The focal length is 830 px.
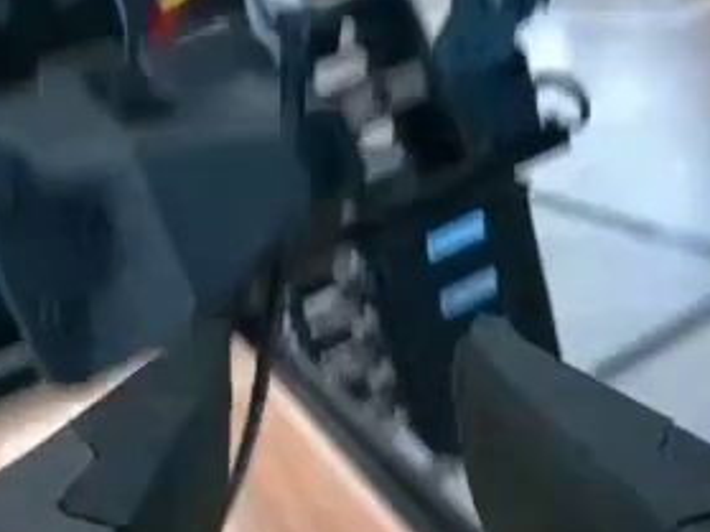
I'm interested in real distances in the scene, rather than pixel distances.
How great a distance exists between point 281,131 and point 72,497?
0.223 feet

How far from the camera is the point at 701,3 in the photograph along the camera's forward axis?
4.323 meters

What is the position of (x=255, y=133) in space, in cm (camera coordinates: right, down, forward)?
(-1.5, -1.9, 11.8)

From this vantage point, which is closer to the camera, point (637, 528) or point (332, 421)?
point (637, 528)

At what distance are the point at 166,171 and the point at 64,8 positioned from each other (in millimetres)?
89

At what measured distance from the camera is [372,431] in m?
0.362

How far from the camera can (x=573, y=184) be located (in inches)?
109.16

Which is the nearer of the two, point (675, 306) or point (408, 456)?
point (408, 456)

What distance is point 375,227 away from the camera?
546mm

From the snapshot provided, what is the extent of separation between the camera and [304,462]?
35.7cm

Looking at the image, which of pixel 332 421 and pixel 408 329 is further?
pixel 408 329

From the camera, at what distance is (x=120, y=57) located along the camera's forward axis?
0.185 meters

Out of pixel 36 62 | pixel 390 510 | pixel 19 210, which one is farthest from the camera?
pixel 390 510

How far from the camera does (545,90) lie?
59.4 centimetres

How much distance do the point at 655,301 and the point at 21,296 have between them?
2024 mm

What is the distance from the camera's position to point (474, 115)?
586 millimetres

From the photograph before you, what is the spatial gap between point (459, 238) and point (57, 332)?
43.4 centimetres

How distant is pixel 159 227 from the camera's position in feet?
0.432

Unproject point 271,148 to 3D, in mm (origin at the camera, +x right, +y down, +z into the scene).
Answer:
(-12, -17, 118)

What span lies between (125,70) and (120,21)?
34 millimetres

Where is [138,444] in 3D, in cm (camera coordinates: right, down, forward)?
(-1.9, 1.5, 7.0)

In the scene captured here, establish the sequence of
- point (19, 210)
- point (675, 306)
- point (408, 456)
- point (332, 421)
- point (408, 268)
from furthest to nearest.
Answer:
point (675, 306) → point (408, 268) → point (332, 421) → point (408, 456) → point (19, 210)

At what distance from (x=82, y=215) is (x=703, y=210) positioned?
2.449 m
